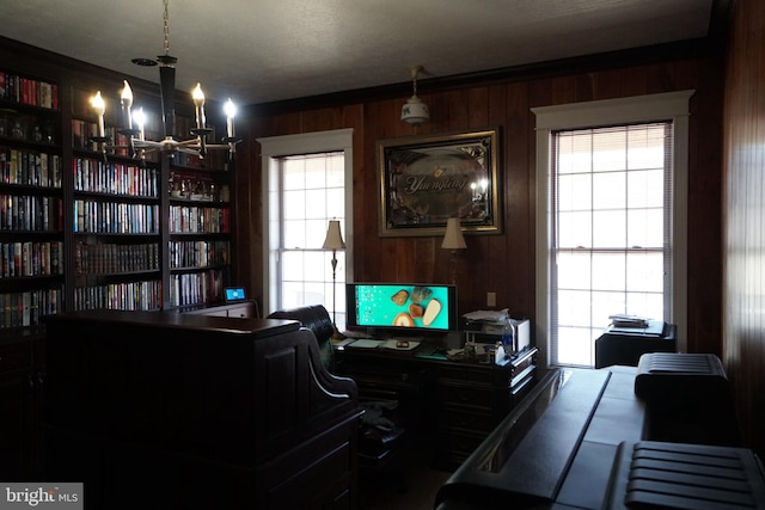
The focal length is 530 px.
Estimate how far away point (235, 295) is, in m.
4.816
